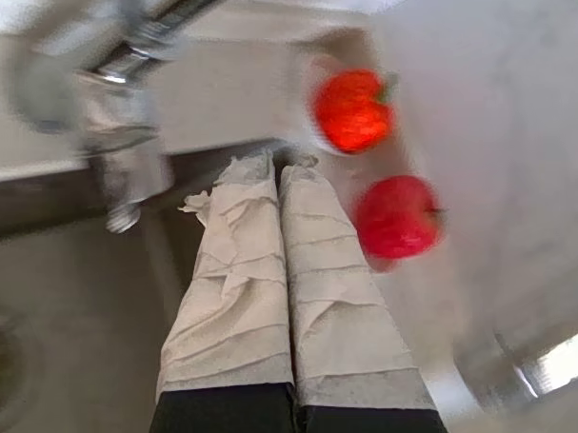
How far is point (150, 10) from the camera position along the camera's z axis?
0.314 m

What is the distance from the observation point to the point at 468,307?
65.9cm

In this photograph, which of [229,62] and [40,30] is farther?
[229,62]

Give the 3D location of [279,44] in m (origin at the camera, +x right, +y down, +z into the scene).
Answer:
(-0.010, -0.165, 0.591)

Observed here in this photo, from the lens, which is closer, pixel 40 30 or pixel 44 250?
pixel 40 30

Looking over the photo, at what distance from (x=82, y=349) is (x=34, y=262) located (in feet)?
0.314

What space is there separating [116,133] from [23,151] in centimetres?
5.7

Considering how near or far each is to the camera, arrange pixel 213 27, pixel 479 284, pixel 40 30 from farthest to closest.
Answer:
pixel 479 284
pixel 213 27
pixel 40 30

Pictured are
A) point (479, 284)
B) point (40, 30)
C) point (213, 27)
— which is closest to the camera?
point (40, 30)

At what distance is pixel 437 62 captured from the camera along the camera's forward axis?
633 mm

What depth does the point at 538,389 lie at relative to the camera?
636 millimetres

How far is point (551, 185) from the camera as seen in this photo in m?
0.592

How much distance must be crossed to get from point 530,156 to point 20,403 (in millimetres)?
510

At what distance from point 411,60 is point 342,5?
9.6 cm

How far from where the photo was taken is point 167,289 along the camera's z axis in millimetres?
673

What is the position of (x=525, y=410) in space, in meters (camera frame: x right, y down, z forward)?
(0.231, 0.192, 0.647)

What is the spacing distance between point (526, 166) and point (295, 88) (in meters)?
0.225

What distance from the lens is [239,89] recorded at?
527 millimetres

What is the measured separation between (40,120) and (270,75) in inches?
10.08

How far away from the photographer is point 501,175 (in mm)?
616

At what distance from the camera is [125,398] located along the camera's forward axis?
598 mm

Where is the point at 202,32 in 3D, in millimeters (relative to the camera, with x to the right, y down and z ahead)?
(-72, -152, 502)
